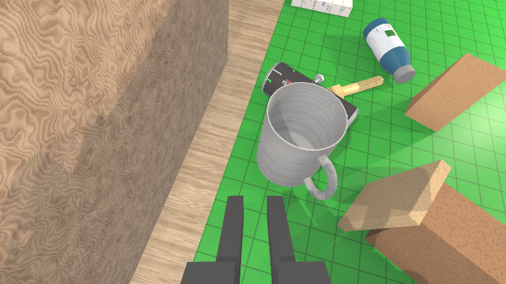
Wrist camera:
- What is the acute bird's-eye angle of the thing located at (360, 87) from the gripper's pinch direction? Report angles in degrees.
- approx. 23 degrees
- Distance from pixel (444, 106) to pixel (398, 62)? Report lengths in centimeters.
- approx. 10.1 cm
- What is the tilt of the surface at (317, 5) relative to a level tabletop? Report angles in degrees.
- approx. 90 degrees
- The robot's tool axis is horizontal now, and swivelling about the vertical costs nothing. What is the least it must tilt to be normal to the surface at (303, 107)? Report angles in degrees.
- approx. 0 degrees
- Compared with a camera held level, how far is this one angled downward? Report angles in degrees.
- approx. 61 degrees
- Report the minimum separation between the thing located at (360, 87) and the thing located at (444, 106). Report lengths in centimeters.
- approx. 5.3 cm
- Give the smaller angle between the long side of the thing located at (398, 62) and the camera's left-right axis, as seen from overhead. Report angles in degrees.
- approx. 76 degrees
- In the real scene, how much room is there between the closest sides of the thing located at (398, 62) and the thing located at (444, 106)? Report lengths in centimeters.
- approx. 2.7 cm
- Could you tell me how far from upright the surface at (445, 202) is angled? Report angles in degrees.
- approx. 90 degrees
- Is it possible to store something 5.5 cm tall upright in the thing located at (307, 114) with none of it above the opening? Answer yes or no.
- yes
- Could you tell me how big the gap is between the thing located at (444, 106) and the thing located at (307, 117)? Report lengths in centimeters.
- approx. 16.7 cm
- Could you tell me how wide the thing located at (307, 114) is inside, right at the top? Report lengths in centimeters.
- approx. 8.3 cm
